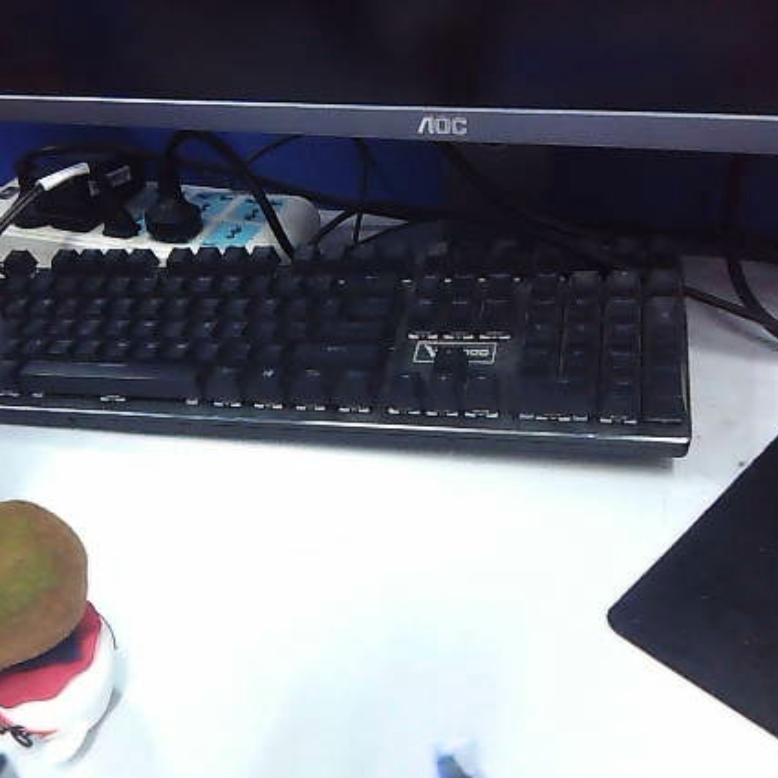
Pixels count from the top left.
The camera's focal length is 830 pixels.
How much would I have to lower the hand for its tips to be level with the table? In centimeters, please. 21.8
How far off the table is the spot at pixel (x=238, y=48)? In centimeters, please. 17.4
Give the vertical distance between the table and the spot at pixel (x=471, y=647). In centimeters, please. 0.0
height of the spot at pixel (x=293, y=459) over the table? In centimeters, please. 0.0
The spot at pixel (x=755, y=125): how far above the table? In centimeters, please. 14.5
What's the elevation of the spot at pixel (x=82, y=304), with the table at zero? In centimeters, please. 4.0
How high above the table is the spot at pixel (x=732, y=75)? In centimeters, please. 16.4
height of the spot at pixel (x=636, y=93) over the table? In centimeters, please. 15.6
